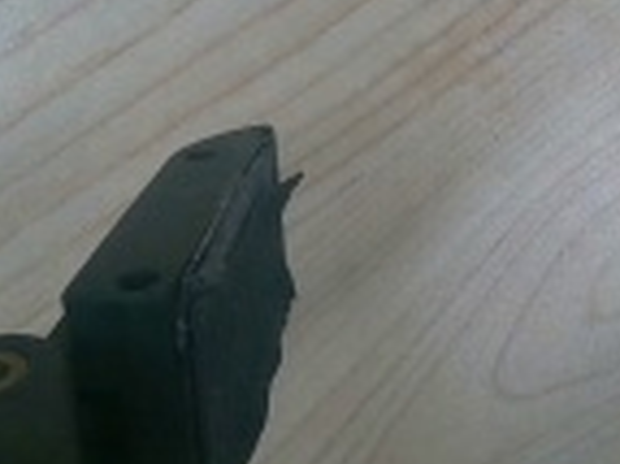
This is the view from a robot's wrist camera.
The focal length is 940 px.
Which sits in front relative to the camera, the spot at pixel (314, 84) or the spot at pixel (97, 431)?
The spot at pixel (97, 431) sits closer.
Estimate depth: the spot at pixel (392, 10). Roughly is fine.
Its depth is about 16 cm.
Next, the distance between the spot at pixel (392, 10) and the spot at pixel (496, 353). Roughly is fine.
I'd say 6 cm.
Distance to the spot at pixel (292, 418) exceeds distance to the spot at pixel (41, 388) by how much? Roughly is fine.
Just about 9 cm.
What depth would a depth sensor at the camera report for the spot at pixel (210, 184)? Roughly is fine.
Roughly 10 cm.
